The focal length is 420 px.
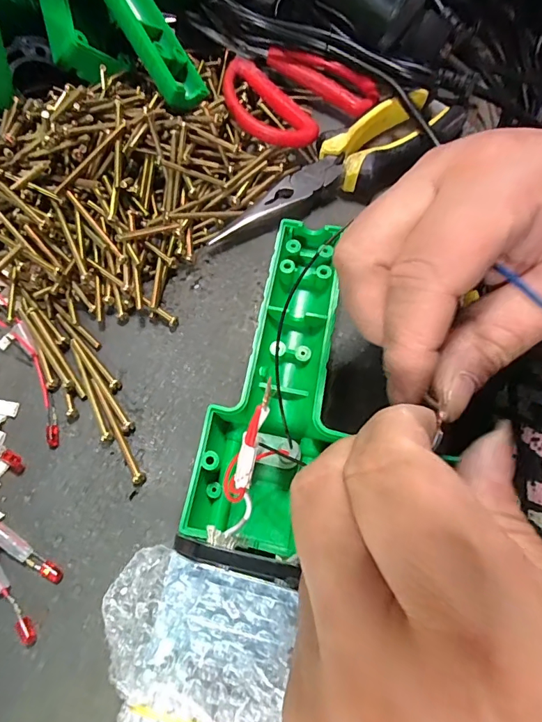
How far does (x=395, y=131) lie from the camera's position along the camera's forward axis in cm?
29.1

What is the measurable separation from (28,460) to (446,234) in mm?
194

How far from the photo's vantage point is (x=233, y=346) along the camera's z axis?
20.8 cm

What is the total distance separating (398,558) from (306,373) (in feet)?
0.36

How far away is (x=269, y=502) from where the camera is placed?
0.18 metres

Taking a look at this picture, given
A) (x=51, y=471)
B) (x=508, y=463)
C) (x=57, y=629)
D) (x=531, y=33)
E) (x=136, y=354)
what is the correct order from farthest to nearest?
(x=531, y=33) > (x=136, y=354) > (x=51, y=471) > (x=57, y=629) > (x=508, y=463)

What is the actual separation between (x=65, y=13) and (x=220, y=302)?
0.695ft

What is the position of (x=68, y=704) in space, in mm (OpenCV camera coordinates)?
(-76, 128, 156)

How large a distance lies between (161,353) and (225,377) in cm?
3.6

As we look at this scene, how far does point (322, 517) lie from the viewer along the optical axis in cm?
10.0

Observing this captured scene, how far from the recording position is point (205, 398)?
0.662 feet

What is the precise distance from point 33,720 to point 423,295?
20.3 cm

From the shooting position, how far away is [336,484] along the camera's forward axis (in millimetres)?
105

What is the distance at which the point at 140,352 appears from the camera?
210 millimetres

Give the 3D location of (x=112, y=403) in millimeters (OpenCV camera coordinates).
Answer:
(-77, 20, 196)

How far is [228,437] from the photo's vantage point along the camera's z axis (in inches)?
7.24

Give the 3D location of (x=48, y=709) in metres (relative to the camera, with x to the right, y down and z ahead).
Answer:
(-0.084, 0.130, 0.155)

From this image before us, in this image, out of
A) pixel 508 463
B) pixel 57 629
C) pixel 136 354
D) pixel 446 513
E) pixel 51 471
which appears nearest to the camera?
pixel 446 513

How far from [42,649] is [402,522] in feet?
0.52

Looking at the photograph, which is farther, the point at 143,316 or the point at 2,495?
the point at 143,316

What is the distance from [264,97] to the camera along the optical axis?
0.896 ft

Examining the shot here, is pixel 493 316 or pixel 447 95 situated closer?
pixel 493 316
